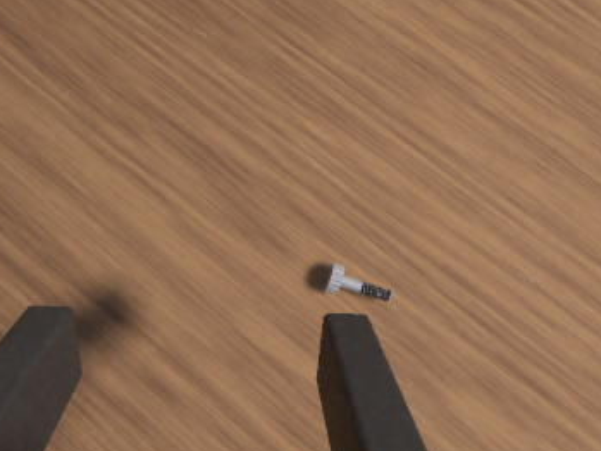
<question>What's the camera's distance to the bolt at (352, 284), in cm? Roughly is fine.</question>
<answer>21 cm</answer>
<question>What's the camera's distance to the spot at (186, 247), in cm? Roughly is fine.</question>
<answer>22 cm</answer>
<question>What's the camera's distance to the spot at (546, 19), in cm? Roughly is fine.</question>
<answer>26 cm</answer>
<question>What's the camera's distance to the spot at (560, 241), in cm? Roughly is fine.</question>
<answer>24 cm</answer>
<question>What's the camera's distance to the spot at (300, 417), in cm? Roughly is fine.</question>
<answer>21 cm</answer>
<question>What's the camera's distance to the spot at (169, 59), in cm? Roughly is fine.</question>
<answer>23 cm</answer>
